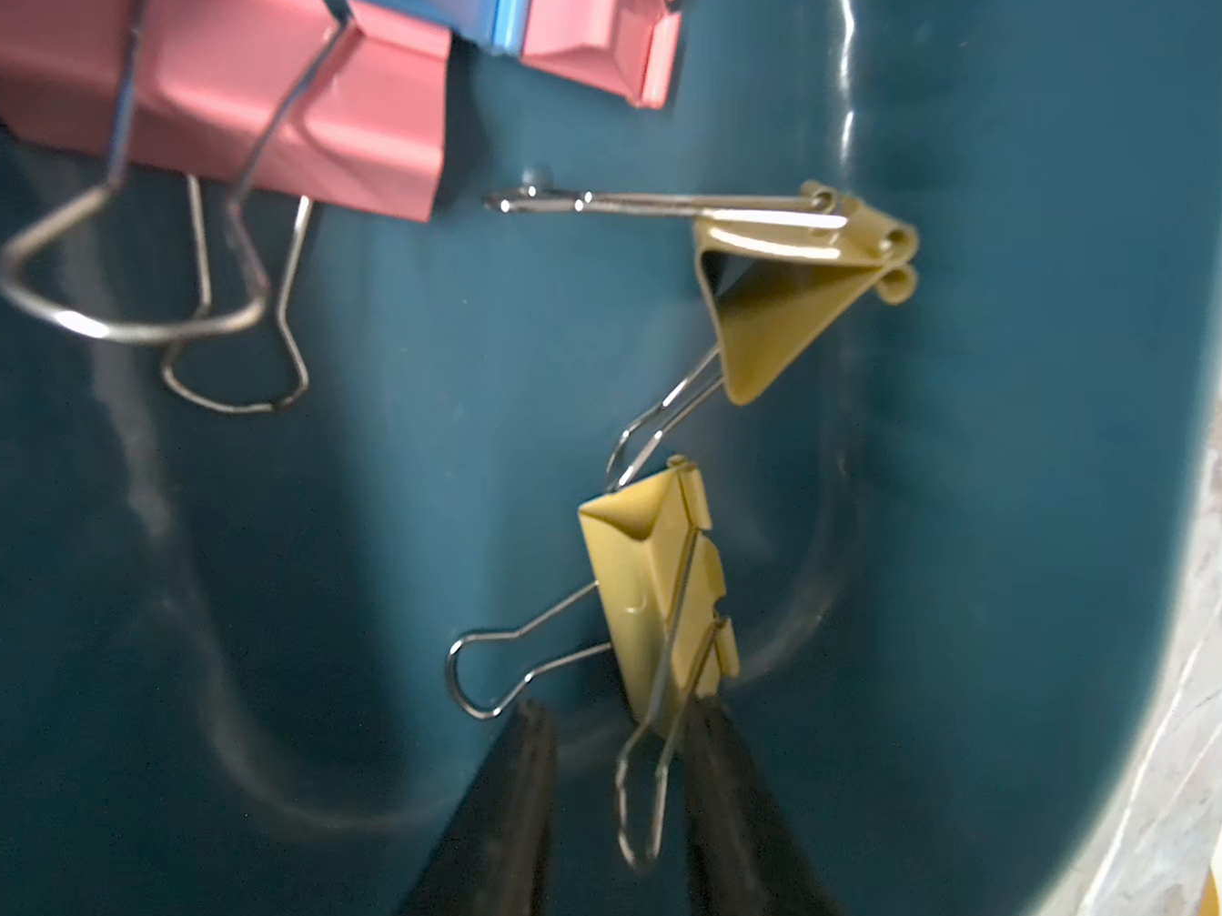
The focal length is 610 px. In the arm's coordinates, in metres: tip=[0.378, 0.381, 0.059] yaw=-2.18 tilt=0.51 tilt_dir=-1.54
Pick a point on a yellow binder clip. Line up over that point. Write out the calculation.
Yellow binder clip: at (654, 556)
Where the gripper would land: (556, 615)
Offset right in the picture: about 0.012 m
Offset up in the picture: about 0.017 m
Picture right, in the arm's axes = (cos(yaw), sin(yaw)) = (cos(-2.18), sin(-2.18)) = (-0.572, -0.820)
Picture up, in the arm's axes = (-sin(yaw), cos(yaw)) = (0.820, -0.572)
Move = offset right * picture right + offset up * picture up = 0.012 * (-0.572, -0.820) + 0.017 * (0.820, -0.572) = (0.007, -0.020) m
Target = tip + move = (0.378, 0.381) + (0.007, -0.020) = (0.385, 0.361) m
Distance to move = sqrt(0.007^2 + (-0.020)^2) = 0.021 m
Lined up before the move (within 0.02 m)? 0.021 >= 0.02, so no
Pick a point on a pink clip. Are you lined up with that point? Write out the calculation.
Pink clip: at (606, 29)
Where the gripper would land: (556, 615)
Offset right in the picture: about 0.001 m
Offset up in the picture: about 0.098 m
Picture right, in the arm's axes = (cos(yaw), sin(yaw)) = (cos(-2.18), sin(-2.18)) = (-0.572, -0.820)
Picture up, in the arm's axes = (-sin(yaw), cos(yaw)) = (0.820, -0.572)
Move = offset right * picture right + offset up * picture up = 0.001 * (-0.572, -0.820) + 0.098 * (0.820, -0.572) = (0.080, -0.057) m
Target = tip + move = (0.378, 0.381) + (0.080, -0.057) = (0.458, 0.324) m
Distance to move = sqrt(0.080^2 + (-0.057)^2) = 0.098 m
Lined up (within 0.02 m)? 0.098 >= 0.02, so no
